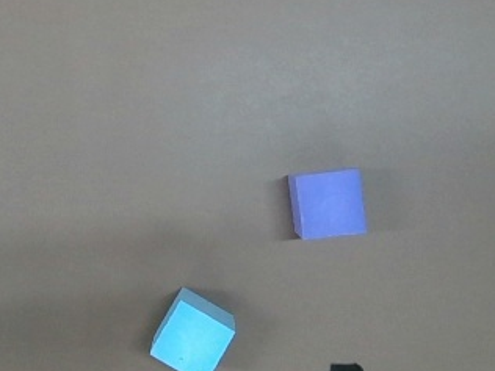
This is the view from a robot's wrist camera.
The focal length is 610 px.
The loose light blue block at 191,337 is roughly 6.4 cm across.
The camera sees the loose light blue block at 191,337 at a depth of 56.4 cm.
